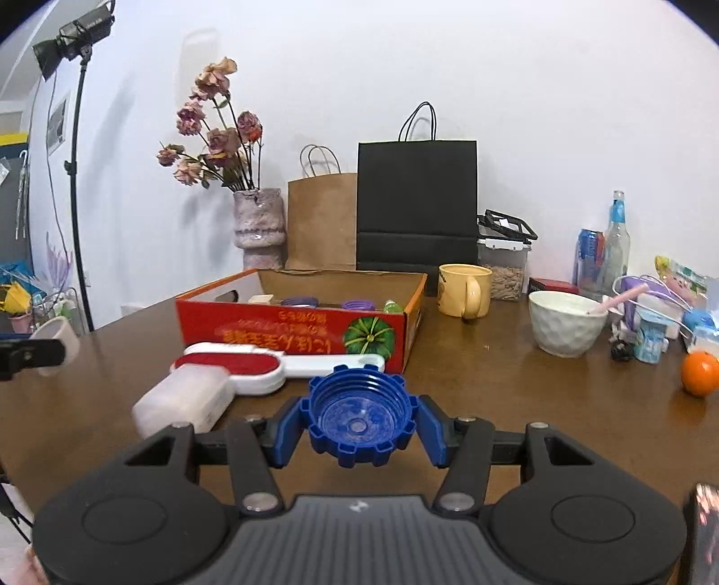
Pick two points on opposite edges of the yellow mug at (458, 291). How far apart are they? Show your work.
Real span ≈ 9.1 cm
Edge pixels: (438, 290), (491, 293)
Apparent span = √((491 − 438)² + (293 − 290)²) = 53 px
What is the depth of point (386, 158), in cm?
62.6
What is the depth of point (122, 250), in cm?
113.7
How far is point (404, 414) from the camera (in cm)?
13.1
